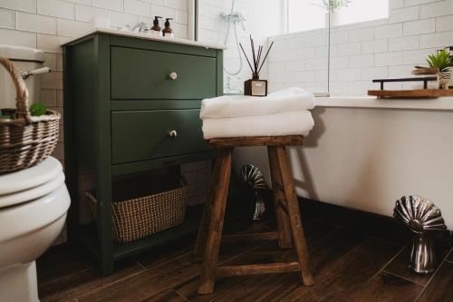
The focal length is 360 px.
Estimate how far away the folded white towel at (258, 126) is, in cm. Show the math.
Edges: (202, 126), (314, 123)
Physical size ≈ 40.1 cm
Apparent size = √((314 − 202)² + (126 − 123)²) = 112 px
Distance = focal length × physical size ÷ apparent size = 360 × 40.1 ÷ 112 = 128.9 cm
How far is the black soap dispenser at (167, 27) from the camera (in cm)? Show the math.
Edges: (166, 17), (168, 37)
Physical size ≈ 9.2 cm
Apparent size = √((168 − 166)² + (37 − 17)²) = 20 px
Distance = focal length × physical size ÷ apparent size = 360 × 9.2 ÷ 20 = 165.6 cm
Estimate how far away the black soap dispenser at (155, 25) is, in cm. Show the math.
Edges: (156, 15), (156, 35)
Physical size ≈ 9.1 cm
Apparent size = 35 − 15 = 20 px
Distance = focal length × physical size ÷ apparent size = 360 × 9.1 ÷ 20 = 163.8 cm
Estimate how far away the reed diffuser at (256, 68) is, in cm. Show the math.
Edges: (251, 35), (243, 94)
Physical size ≈ 23.0 cm
Apparent size = √((251 − 243)² + (94 − 35)²) = 60 px
Distance = focal length × physical size ÷ apparent size = 360 × 23.0 ÷ 60 = 138.0 cm
